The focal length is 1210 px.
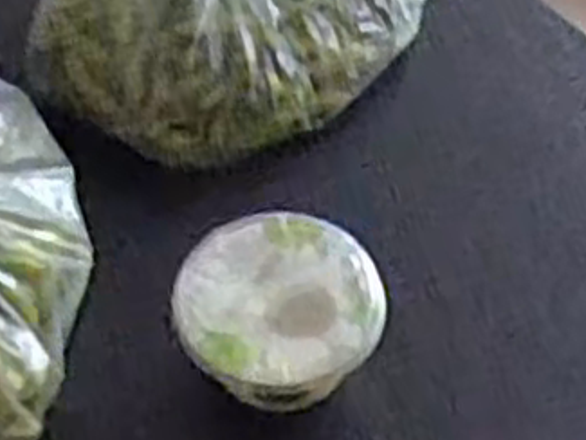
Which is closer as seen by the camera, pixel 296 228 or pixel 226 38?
pixel 296 228

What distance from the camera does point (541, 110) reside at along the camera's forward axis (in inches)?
27.80

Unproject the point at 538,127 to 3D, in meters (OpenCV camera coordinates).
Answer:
(0.140, -0.053, 0.699)

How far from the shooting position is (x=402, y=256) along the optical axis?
2.124 feet

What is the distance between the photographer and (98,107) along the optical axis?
0.687 m

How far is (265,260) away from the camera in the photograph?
0.567 m

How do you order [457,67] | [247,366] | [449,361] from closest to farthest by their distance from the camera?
[247,366] → [449,361] → [457,67]

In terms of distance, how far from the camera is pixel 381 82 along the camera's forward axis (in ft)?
2.375

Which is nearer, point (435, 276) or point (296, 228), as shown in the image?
point (296, 228)

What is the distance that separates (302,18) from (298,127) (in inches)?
2.41

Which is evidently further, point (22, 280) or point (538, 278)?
point (538, 278)

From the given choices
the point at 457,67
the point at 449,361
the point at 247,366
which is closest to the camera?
the point at 247,366

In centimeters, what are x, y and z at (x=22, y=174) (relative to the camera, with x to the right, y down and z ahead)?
(-13.6, -2.3, 60.3)

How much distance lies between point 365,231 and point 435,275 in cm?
4.5

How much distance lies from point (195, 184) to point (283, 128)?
0.059 meters

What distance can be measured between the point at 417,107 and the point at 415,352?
15.8cm

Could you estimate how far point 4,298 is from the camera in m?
0.562

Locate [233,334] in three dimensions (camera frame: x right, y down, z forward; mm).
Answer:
(-27, 51, 541)

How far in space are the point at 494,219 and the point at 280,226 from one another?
14.3cm

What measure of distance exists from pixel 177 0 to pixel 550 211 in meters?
0.236

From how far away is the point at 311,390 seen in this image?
537 millimetres

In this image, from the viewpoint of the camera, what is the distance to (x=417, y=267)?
64.1 cm

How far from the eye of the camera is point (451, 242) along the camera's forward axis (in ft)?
2.139
